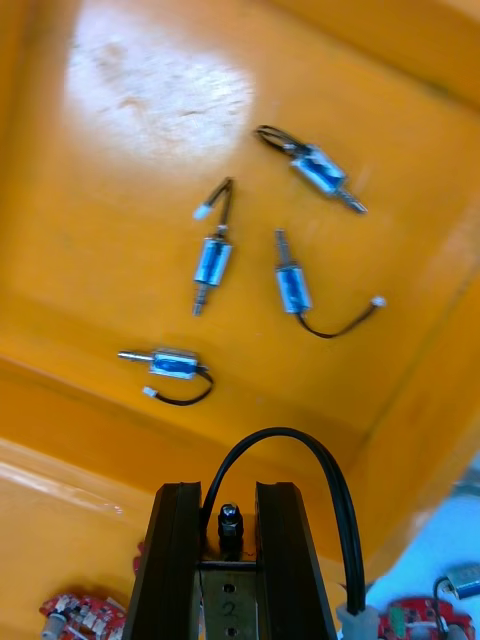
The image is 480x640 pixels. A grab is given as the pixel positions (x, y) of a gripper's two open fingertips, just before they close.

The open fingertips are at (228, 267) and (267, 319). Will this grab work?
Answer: No

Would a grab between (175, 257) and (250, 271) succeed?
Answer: Yes

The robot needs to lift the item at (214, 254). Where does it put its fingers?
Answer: [[183, 261], [236, 279]]

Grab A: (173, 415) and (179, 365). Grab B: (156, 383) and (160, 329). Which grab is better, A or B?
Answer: B

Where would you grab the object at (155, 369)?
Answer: [[163, 383], [174, 333]]

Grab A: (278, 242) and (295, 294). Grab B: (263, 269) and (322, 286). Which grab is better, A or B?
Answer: B

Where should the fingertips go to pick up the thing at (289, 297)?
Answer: [[258, 275], [316, 262]]

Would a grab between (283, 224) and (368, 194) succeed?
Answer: No

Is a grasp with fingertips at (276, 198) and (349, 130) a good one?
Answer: Yes

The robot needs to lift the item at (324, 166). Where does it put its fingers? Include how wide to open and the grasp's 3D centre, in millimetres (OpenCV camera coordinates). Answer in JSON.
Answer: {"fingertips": [[295, 193], [337, 143]], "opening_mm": 37, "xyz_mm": [51, -84, 232]}

